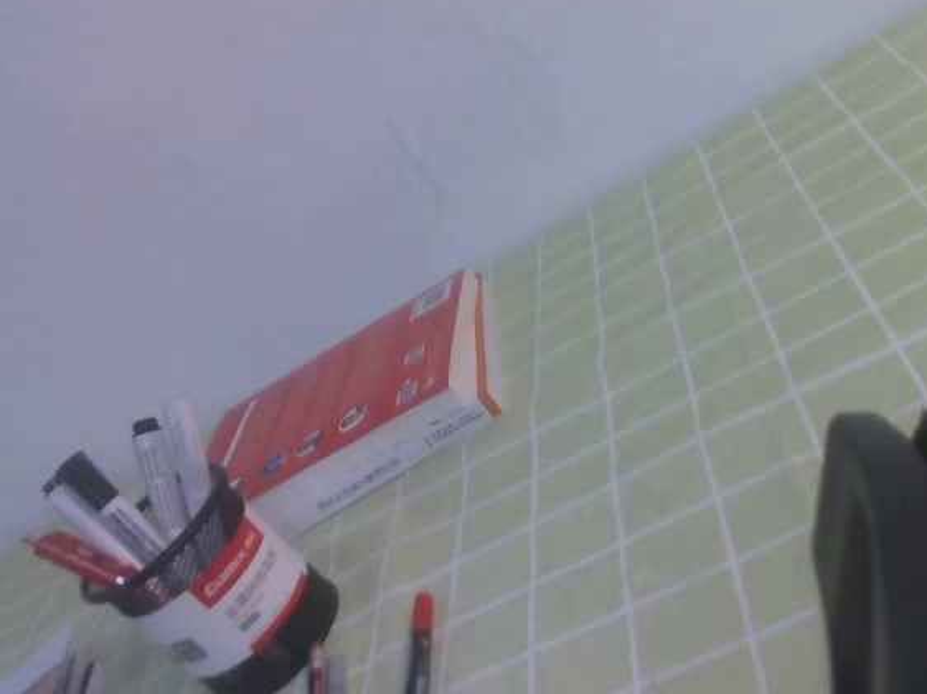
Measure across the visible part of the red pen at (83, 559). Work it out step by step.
Real size ≈ 4.8 cm
Opposite edges: (39, 537), (123, 579)
Size in the image = √((123 − 39)² + (579 − 537)²) = 94 px
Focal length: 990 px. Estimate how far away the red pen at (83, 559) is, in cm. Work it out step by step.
Distance = focal length × real size / size in the image = 990 × 4.8 / 94 = 50.6 cm
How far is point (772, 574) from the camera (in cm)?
38.0
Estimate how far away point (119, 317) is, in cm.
84.4
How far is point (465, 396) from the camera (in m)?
0.602
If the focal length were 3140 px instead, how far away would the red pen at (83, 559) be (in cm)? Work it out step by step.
Distance = focal length × real size / size in the image = 3140 × 4.8 / 94 = 160.3 cm
